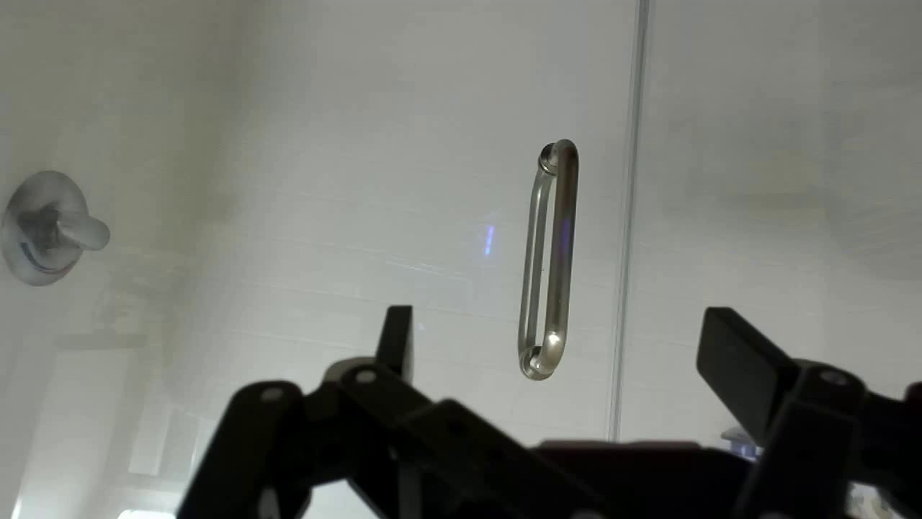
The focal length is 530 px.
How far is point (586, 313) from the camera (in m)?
1.159
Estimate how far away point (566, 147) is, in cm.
48.7
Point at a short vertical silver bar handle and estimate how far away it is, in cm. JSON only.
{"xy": [564, 241], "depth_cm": 45.9}
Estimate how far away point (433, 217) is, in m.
1.169
